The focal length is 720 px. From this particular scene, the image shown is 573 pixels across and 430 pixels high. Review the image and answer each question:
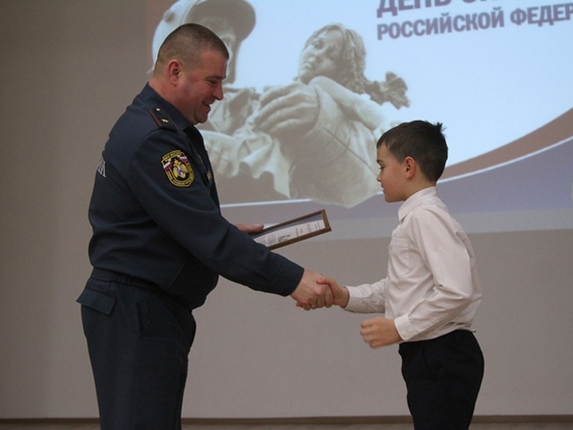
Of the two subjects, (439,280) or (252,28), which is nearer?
(439,280)

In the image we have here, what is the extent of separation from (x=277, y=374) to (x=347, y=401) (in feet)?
1.54

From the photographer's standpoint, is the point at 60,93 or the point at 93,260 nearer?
the point at 93,260

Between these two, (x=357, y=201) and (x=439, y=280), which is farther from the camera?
(x=357, y=201)

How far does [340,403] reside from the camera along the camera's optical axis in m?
4.43

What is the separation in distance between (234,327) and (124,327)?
9.41 feet

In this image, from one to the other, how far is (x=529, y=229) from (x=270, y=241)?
8.00 feet

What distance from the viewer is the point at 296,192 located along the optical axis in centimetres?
447

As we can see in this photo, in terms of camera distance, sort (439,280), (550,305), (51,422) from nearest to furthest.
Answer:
(439,280) < (550,305) < (51,422)

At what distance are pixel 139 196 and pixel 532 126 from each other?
2.86 meters

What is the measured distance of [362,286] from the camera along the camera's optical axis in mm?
2226

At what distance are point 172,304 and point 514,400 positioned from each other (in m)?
2.90

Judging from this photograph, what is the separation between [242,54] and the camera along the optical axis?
4550 mm

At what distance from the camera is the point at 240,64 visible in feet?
14.9

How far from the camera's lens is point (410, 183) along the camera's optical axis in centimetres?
205

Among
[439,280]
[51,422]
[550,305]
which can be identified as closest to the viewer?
[439,280]

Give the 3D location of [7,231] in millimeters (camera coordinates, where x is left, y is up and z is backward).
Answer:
(1951, -117, -5056)

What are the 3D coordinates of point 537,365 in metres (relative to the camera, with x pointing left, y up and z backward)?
(-1.45, -0.86, -4.13)

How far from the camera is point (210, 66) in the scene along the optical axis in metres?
2.06

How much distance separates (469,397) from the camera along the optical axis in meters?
1.90

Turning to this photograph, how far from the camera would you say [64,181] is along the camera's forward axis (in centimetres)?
499

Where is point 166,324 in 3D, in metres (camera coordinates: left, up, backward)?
(0.31, -0.28, -1.86)

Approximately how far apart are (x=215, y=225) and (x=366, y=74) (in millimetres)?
2696
